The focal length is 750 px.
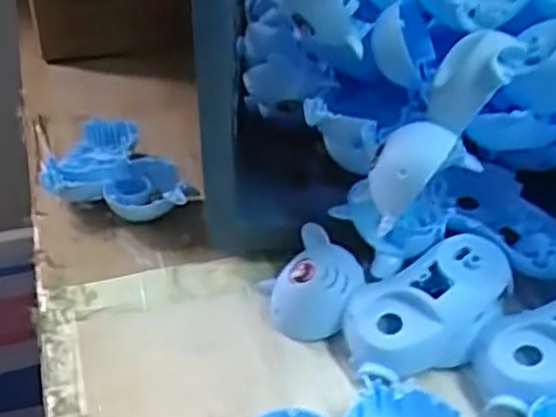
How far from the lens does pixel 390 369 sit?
0.46 metres

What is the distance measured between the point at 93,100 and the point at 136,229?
16.52 inches

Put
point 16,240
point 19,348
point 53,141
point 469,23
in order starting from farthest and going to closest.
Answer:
point 19,348 → point 16,240 → point 53,141 → point 469,23

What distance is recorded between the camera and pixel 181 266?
0.56 metres

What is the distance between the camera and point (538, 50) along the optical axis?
475 millimetres

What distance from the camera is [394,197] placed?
0.41m

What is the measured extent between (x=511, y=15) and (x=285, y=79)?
6.57 inches

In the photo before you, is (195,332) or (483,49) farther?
(195,332)

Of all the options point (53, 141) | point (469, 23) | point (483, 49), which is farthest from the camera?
point (53, 141)

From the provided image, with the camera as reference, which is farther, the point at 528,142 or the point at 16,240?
the point at 16,240

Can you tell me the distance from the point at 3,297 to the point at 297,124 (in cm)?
66.2

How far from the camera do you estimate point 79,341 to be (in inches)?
19.60

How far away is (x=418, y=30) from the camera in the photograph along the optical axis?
531 mm

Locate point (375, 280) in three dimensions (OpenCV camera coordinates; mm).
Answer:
(64, 48, 499)

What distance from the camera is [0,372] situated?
1182mm

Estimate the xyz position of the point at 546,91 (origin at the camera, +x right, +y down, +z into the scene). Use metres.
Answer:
(0.167, -0.073, 0.472)

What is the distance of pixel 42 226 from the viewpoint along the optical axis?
62.3 cm

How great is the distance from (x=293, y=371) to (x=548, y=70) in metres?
0.25

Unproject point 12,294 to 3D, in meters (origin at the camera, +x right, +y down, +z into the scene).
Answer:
(-0.397, 0.128, 1.102)

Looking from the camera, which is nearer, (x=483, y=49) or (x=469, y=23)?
(x=483, y=49)

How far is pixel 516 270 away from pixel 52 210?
0.37m

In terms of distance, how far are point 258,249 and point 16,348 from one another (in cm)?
74.1

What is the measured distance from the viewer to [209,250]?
567mm
